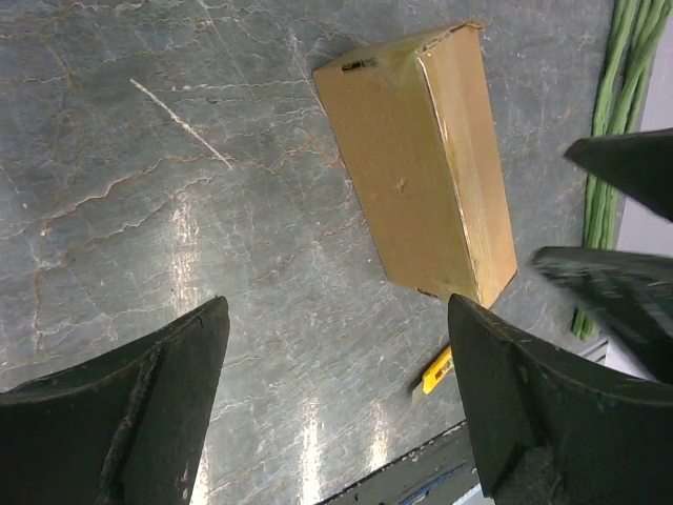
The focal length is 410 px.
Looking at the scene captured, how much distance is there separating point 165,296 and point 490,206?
0.211 metres

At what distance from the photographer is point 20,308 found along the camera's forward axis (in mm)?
198

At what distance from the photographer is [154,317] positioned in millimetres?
239

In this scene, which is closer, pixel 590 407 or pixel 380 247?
pixel 590 407

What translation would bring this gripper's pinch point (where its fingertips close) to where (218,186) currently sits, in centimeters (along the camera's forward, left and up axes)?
(9.8, 7.3, 5.9)

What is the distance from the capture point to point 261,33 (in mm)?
244

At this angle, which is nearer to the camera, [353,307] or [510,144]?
[353,307]

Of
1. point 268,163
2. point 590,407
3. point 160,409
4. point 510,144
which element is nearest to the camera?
point 590,407

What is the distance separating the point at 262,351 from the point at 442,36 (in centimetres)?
22.7

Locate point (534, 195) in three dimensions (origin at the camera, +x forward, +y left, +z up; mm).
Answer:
(488, -228, 69)

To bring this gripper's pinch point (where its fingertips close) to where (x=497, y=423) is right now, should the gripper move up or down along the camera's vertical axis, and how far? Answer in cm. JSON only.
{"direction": "down", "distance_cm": 2.3}

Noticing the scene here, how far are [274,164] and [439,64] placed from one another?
0.116m

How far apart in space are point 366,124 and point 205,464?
253 mm

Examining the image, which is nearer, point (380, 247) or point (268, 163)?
point (268, 163)

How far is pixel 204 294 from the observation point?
0.256 m

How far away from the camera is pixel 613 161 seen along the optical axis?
0.737ft

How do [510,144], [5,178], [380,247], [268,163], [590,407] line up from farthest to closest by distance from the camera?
[510,144], [380,247], [268,163], [5,178], [590,407]

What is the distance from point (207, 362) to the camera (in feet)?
0.413

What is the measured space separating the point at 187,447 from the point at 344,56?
24.9cm

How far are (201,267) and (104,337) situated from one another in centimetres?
6.4

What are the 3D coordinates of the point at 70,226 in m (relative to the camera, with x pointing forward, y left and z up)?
(0.204, 0.136, 0.013)

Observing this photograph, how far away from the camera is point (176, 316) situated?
0.812 ft

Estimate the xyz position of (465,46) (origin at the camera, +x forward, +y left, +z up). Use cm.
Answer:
(22.6, -6.7, 11.4)

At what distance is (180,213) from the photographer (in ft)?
0.776

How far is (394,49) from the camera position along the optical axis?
0.722 ft

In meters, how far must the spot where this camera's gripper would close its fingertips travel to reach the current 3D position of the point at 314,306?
0.167

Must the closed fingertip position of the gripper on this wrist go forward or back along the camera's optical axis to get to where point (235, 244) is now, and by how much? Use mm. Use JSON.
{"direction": "forward", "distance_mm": 113}
